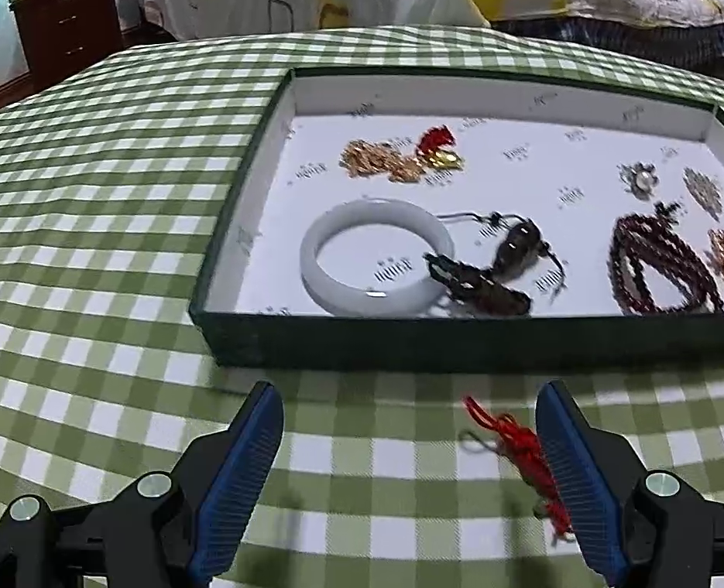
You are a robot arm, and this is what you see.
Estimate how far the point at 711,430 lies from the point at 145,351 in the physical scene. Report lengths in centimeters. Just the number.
24.1
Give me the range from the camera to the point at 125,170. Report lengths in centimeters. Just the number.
28.5
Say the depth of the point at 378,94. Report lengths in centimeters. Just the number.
30.4
